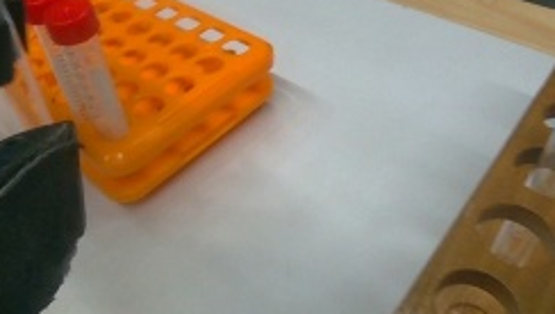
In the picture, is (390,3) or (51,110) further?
(390,3)

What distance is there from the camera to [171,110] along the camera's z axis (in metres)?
0.26

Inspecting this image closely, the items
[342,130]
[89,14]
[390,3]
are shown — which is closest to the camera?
[89,14]

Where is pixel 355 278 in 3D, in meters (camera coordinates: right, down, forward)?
(0.037, 0.057, 0.242)

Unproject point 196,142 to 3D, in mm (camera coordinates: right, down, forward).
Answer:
(-46, -9, 282)

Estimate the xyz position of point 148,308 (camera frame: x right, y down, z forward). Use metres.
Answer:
(-0.060, 0.070, 0.238)

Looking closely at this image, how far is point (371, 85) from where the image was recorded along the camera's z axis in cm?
33.5

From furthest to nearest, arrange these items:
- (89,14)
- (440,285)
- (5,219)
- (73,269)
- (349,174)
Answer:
(349,174) > (73,269) > (89,14) > (440,285) > (5,219)

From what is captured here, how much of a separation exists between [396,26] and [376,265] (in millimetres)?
210

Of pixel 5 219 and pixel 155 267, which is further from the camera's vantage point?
pixel 155 267

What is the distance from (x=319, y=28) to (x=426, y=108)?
0.382 feet

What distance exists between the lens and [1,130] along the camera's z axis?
1.071 feet

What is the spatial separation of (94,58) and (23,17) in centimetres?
4.6

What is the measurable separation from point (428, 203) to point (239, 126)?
0.407 ft

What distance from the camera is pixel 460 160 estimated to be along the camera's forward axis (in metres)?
0.29

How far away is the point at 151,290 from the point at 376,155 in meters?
0.14

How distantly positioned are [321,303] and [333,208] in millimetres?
55

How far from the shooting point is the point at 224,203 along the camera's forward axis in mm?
276

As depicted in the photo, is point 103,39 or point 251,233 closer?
point 251,233

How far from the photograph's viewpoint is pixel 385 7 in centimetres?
39.9

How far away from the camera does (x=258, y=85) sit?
12.05 inches

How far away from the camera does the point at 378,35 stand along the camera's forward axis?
0.37 meters

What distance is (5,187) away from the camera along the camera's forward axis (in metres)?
0.07
